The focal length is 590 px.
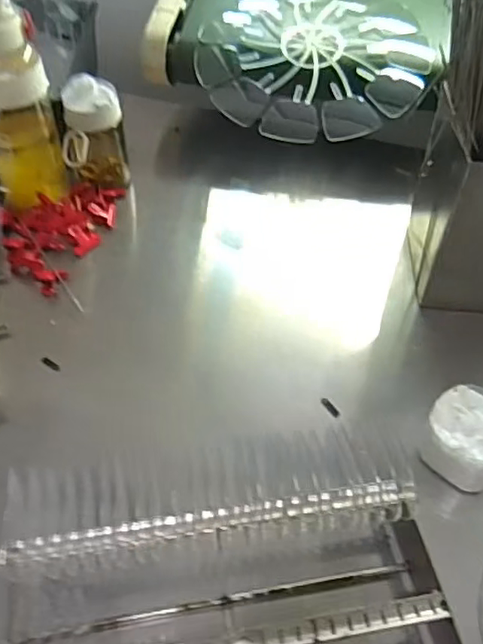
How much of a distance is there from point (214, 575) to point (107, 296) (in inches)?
21.09

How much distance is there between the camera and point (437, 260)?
0.631 meters

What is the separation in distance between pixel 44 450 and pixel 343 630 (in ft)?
1.806

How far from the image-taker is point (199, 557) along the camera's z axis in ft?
1.732

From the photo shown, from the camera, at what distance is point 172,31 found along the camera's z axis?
2.694 feet

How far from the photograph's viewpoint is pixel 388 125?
728mm

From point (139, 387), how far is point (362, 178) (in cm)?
53.3

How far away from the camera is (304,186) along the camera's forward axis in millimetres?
1014

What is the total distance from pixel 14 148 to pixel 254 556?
55.1 centimetres

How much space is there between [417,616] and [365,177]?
717 mm

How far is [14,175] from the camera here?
29.32 inches

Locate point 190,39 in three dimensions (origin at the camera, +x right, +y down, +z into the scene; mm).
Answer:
(-73, -407, 826)

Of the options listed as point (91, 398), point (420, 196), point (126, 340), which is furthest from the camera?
point (126, 340)

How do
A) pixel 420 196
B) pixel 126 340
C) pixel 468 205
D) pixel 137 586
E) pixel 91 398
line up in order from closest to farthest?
pixel 137 586 → pixel 468 205 → pixel 420 196 → pixel 91 398 → pixel 126 340

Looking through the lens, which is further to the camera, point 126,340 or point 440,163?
point 126,340

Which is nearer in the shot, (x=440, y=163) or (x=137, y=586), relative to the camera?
(x=137, y=586)

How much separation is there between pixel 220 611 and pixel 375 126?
1.884 feet

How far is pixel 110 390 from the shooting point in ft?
3.144

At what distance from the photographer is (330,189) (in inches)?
39.58

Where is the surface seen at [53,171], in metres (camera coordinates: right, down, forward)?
(-0.248, -0.198, 0.764)

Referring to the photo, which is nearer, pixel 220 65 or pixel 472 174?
pixel 472 174

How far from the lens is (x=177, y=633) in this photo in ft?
1.457

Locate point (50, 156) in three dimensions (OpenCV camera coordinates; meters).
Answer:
(-0.247, -0.214, 0.751)
